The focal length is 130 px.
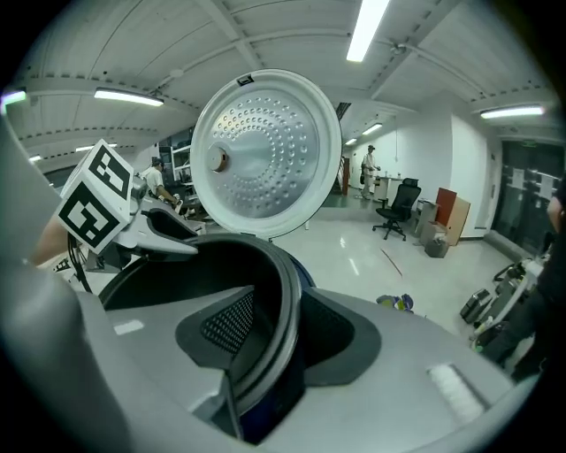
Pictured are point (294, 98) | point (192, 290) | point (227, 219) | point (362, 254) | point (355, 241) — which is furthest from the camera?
point (355, 241)

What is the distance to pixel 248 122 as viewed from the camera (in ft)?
0.58

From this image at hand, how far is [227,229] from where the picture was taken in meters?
0.23

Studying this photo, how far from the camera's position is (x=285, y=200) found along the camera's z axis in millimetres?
194

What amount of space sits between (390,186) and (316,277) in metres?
3.42

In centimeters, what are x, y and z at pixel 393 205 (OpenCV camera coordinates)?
(223.9, -33.2, 216.9)

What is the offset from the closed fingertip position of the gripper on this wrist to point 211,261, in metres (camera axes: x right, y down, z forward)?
(-0.086, 0.000, 0.061)

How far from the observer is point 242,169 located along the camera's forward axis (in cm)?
20.5

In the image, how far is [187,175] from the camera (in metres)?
3.08

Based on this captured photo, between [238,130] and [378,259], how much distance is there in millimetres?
2063

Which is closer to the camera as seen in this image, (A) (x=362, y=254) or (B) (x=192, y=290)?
(B) (x=192, y=290)

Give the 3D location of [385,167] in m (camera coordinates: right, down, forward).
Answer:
(3.212, -1.684, 3.327)

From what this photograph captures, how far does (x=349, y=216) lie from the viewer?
2.94 meters

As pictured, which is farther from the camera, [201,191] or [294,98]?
[201,191]

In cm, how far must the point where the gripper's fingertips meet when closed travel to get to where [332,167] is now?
14.3

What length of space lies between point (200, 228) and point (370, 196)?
4605 millimetres

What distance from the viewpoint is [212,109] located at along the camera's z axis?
17.9cm

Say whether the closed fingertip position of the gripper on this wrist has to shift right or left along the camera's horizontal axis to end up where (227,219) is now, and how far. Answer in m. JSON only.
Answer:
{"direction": "left", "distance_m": 0.088}

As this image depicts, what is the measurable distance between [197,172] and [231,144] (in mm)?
92

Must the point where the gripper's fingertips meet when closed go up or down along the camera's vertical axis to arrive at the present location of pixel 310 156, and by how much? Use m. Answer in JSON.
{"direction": "up", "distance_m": 0.139}

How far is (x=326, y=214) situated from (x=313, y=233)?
865 mm

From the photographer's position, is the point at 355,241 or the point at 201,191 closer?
the point at 201,191

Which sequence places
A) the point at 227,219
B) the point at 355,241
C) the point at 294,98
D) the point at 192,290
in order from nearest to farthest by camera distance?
1. the point at 294,98
2. the point at 192,290
3. the point at 227,219
4. the point at 355,241

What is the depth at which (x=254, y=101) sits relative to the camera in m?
0.16

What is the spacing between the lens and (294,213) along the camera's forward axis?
7.41 inches

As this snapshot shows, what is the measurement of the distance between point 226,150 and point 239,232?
14.2 cm

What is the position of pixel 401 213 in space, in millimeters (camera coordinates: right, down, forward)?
(2232, -164, 1984)
